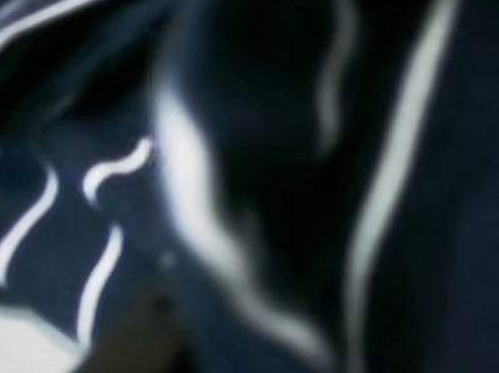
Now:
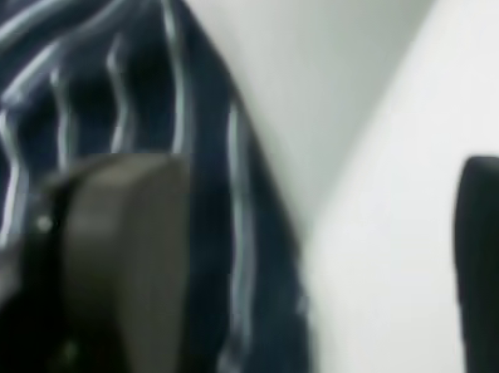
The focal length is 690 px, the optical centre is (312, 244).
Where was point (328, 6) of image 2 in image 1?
out of view
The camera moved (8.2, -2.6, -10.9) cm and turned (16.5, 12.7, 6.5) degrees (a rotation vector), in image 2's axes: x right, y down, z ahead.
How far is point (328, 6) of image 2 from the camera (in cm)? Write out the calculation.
Match in image 1: out of view, so can't triangulate
Depth ≈ 26.9 cm
